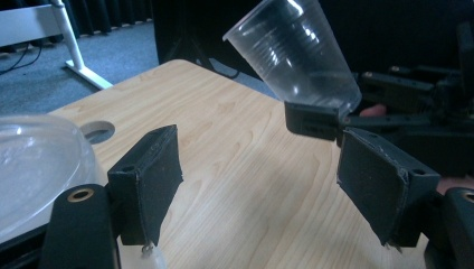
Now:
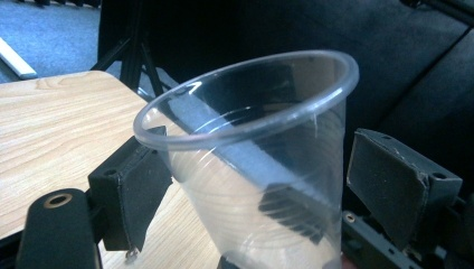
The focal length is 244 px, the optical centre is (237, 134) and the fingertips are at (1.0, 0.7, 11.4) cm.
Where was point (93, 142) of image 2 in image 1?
[191, 108]
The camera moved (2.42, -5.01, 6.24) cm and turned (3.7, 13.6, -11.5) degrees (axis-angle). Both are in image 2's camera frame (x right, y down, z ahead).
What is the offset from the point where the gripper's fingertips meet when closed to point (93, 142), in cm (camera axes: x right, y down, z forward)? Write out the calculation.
In image 1: (191, 108)
Lens distortion: small
With the camera's turn undone = (191, 108) rotated by (-3.7, -13.6, 11.5) degrees = (133, 107)
Disparity in x = 133 - 93 = 40 px
Pixels from centre = 133 - 237 = -104 px
Depth = (focal length × move right - pixels from centre × move ahead) / disparity = (244 × 2.42 - (-104) × 6.24) / 40 = (590.48 - (-648.96)) / 40 = 1239.44 / 40 = 31.0 cm
Right of the camera = (x - centre x) × depth / focal length = (93 - 237) × 31.0 / 244 = -18.3 cm
Down from the camera = (y - centre y) × depth / focal length = (142 - 134) × 31.0 / 244 = 1.0 cm
From the fingertips = (right, down, depth) - fingertips = (-18.3, 1.0, 31.0) - (1.0, 0.7, 11.4) = (-19.3, 0.3, 19.6) cm
Between the fingers? no
